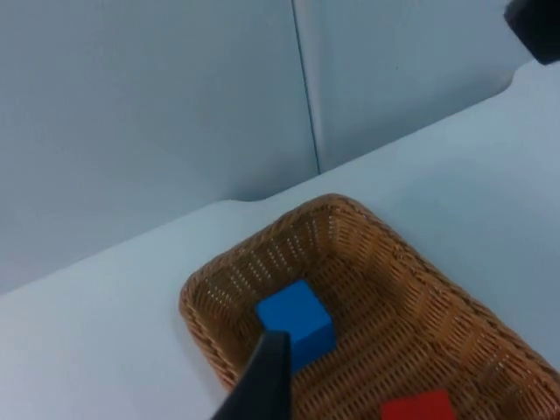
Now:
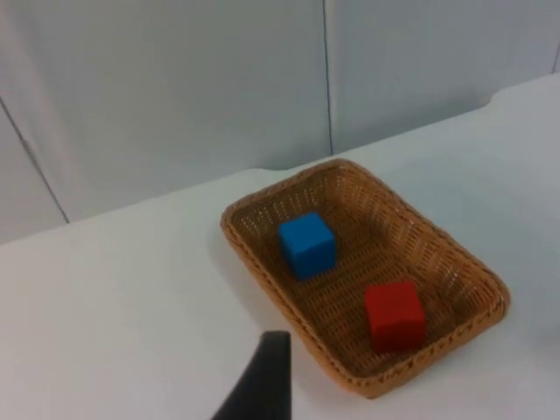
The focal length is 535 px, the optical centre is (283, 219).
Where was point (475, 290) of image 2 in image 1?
[530, 389]
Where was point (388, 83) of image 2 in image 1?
[383, 77]
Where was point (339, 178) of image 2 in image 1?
[332, 218]
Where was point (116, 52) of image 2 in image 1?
[8, 88]
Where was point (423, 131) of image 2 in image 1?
[432, 132]
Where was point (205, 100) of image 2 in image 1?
[146, 131]
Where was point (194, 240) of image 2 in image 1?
[152, 313]
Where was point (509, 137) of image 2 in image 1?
[542, 134]
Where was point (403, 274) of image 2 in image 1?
[427, 354]
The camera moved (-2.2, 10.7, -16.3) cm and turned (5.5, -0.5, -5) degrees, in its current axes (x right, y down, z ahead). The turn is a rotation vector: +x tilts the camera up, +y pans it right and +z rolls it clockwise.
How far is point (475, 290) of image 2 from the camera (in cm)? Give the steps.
In image 1: (530, 389)
Lens distortion: small
With the camera's turn undone = (530, 389) rotated by (-5.5, 0.5, 5) degrees = (527, 471)
Parallax in y = 471 - 290 = 181 px
Pixels from centre = 471 - 219 = 252 px
Depth = (focal length * move down - pixels from centre * move ahead) / parallax = (535 * 10.7 - 252 * (-16.3)) / 181 = (5724.5 - (-4107.6)) / 181 = 9832.1 / 181 = 54.3 cm
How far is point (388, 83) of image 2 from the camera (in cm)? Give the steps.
In image 1: (383, 77)
Lens distortion: small
With the camera's turn undone = (383, 77) rotated by (-5.5, 0.5, 5) degrees = (395, 140)
Parallax in y = 140 - 83 = 57 px
Pixels from centre = 140 - 219 = -79 px
Depth = (focal length * move down - pixels from centre * move ahead) / parallax = (535 * 10.7 - (-79) * (-16.3)) / 57 = (5724.5 - 1287.7) / 57 = 4436.8 / 57 = 77.8 cm
